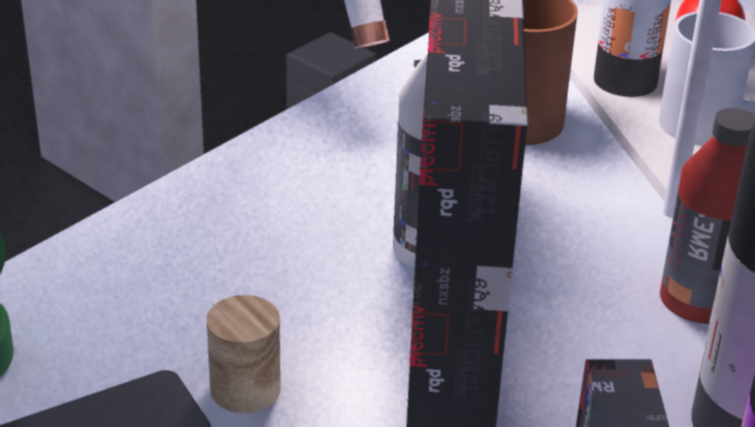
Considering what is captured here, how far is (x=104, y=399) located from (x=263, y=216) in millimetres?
248

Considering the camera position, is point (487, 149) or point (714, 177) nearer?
point (487, 149)

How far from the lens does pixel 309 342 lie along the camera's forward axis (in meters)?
1.078

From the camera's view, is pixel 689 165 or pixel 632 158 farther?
pixel 632 158

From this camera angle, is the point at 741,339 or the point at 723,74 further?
the point at 723,74

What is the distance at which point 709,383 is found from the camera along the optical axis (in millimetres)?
981

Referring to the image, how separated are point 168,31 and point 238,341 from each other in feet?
4.308

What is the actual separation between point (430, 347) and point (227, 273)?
29.7 centimetres

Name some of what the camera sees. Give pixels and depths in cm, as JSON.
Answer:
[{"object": "cylinder", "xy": [244, 353], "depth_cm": 98.3}]

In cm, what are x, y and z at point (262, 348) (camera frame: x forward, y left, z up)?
(98.6, 7.8, -9.1)

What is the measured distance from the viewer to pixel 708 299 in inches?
43.04

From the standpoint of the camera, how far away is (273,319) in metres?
0.996

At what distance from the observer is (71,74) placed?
2.407m

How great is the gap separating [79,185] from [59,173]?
0.181 feet

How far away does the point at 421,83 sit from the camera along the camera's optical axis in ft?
3.510

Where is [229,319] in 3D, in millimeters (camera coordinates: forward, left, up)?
(995, 101, -72)

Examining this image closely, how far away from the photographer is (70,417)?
995 mm

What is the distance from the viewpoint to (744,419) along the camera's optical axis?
0.829 m
